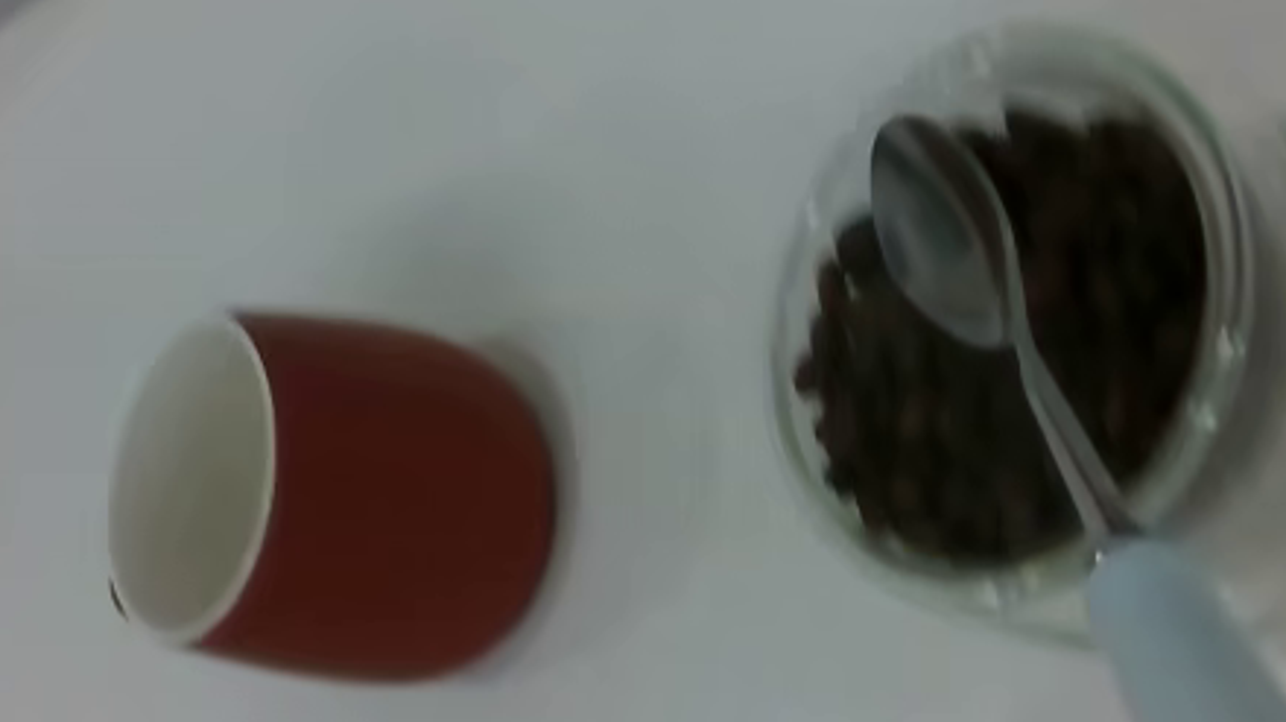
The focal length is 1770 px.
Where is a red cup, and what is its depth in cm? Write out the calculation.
Position in the image: (331, 501)
Opposite edges: (114, 464), (551, 530)
Size in the image = √((551 - 114)² + (530 - 464)²) = 442 px
Real size ≈ 11.1 cm
Depth = focal length × real size / size in the image = 1770 × 11.1 / 442 = 44.5 cm
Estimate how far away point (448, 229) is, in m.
0.507
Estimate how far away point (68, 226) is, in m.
0.684
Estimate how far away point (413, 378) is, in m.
0.428
